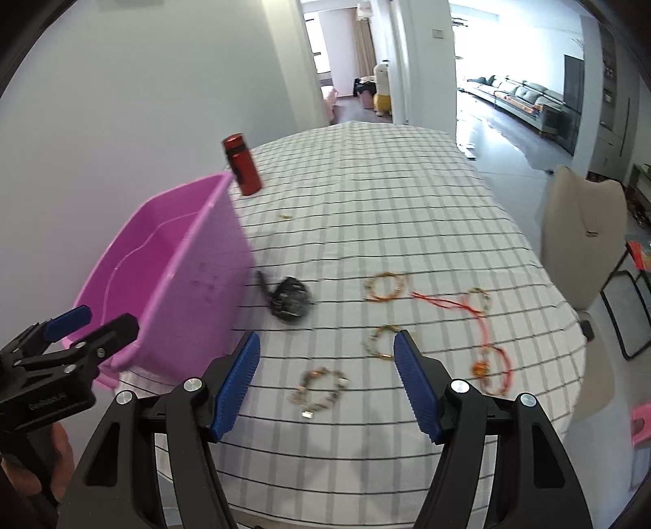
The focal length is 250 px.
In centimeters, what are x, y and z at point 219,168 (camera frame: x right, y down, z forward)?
(-41.9, -42.9, 84.8)

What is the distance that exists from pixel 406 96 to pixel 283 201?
2029mm

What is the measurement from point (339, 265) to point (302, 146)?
661 millimetres

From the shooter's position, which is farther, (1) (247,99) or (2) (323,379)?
(1) (247,99)

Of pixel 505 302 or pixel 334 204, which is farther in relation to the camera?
pixel 334 204

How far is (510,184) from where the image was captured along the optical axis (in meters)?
1.905

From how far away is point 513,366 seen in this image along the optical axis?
268 millimetres

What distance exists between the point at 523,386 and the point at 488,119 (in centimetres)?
506.8

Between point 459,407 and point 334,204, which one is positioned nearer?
point 459,407

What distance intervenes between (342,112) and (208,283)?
451.8cm

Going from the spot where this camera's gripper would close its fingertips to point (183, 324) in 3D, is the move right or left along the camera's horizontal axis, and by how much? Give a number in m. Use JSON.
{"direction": "left", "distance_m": 0.172}

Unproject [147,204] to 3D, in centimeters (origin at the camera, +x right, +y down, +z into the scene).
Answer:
(-37.8, -15.6, 41.2)

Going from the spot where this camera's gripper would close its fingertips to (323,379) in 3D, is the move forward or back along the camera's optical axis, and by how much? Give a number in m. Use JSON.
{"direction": "forward", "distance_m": 0.193}

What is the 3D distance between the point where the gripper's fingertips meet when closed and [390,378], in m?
0.218

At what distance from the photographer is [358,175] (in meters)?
0.651

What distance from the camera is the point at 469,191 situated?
531 mm

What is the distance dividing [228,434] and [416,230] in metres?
0.487

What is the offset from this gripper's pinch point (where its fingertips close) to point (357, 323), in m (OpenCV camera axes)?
(0.045, 0.032, 0.238)

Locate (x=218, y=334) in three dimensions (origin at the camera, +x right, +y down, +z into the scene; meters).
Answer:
(-0.162, 0.084, 0.344)

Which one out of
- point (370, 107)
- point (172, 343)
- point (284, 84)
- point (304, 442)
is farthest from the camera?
point (370, 107)

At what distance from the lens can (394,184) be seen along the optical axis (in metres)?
0.590

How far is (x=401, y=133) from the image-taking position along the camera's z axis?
32.89 inches

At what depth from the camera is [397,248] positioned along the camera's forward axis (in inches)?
17.72

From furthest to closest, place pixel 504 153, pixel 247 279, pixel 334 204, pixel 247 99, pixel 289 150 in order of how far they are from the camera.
pixel 504 153, pixel 247 99, pixel 289 150, pixel 334 204, pixel 247 279

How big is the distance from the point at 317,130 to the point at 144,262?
931 millimetres

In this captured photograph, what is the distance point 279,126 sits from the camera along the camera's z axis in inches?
59.73

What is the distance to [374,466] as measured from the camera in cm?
23.5
